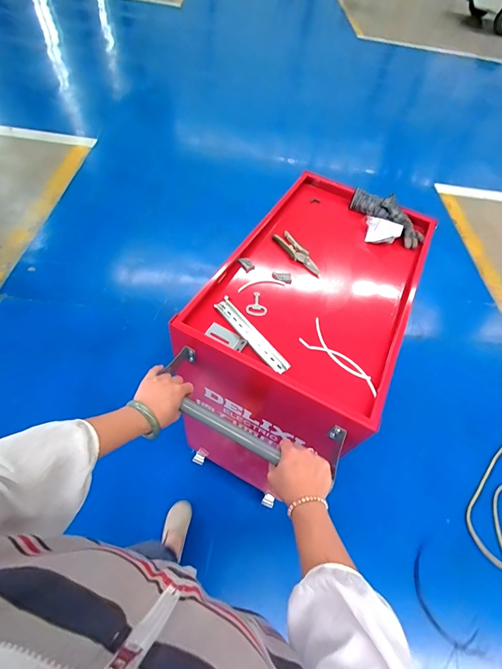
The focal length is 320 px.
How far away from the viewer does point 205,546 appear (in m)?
1.151

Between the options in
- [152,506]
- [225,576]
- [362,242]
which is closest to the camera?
[362,242]

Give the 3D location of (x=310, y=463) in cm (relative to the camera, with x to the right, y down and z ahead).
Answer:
(9.3, 20.0, 49.6)

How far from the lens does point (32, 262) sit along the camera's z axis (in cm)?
168.0

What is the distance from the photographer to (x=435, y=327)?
6.440 ft

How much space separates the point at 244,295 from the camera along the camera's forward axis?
711 millimetres

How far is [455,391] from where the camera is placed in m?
1.741

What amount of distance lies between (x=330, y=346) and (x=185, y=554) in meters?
0.986

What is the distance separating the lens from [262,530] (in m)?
1.141

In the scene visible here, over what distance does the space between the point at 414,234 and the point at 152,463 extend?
119.7 cm

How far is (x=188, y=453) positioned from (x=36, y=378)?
1.012 metres

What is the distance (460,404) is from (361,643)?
5.695 feet

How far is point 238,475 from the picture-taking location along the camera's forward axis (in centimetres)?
121.1

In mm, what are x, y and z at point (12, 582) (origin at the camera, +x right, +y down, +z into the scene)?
(-156, 162, 209)

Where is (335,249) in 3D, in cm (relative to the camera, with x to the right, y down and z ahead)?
(23.6, -23.7, 89.4)

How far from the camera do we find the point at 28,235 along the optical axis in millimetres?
1813

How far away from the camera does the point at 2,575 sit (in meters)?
0.211

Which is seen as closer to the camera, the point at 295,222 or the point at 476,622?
the point at 295,222

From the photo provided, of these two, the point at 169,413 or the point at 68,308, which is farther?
the point at 68,308

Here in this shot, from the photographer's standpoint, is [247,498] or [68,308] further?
[68,308]

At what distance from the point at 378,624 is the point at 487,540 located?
1398 mm

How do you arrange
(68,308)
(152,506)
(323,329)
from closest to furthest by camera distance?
(323,329)
(152,506)
(68,308)

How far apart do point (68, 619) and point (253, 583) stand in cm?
108.2
